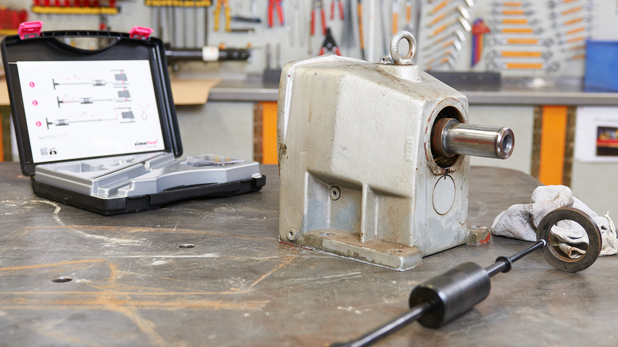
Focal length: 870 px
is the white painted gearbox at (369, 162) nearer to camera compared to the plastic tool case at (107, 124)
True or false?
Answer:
True.
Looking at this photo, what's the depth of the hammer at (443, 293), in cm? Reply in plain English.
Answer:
From the lens, the hammer at (443, 293) is about 86 cm away.
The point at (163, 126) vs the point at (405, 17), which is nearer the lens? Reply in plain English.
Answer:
Between the point at (405, 17) and the point at (163, 126), the nearer to the camera turns out to be the point at (163, 126).
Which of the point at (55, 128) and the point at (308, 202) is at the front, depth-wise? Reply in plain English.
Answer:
Looking at the point at (55, 128) and the point at (308, 202), what sits nearer the lens is the point at (308, 202).
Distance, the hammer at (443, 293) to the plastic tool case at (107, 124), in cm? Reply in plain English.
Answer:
The plastic tool case at (107, 124) lies at a distance from the hammer at (443, 293) of about 73 cm.
